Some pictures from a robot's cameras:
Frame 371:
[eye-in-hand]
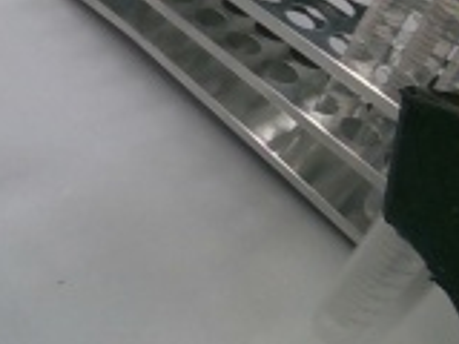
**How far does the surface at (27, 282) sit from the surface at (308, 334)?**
11.1 cm.

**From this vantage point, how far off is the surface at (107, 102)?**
31.2 cm.

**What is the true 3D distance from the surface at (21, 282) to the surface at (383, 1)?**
19.0 cm.

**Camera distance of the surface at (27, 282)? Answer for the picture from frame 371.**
22.8 cm.

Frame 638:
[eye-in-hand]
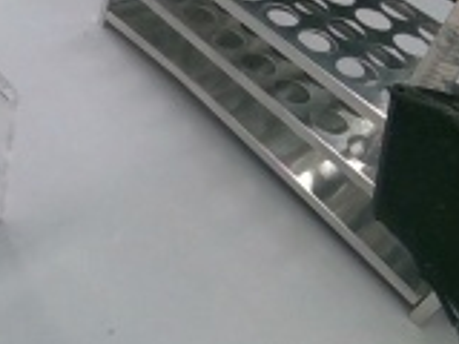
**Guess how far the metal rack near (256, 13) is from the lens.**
30.2 cm.

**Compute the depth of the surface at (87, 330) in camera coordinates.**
24.3 cm.

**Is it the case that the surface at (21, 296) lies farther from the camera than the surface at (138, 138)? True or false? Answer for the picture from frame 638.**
False.

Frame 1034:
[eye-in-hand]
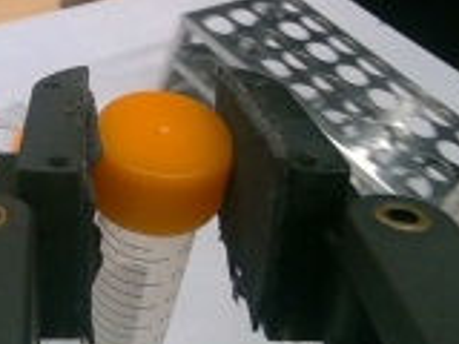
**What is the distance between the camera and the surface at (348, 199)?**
8.3 cm.

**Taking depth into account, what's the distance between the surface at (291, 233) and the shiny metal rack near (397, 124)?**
29.5 cm.

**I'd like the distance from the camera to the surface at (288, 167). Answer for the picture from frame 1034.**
8.1 cm.

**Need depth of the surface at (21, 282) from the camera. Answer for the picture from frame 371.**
22.7 cm.

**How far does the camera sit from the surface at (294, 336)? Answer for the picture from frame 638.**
27.6 cm.

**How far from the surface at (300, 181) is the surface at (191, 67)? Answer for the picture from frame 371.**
7.9 cm.

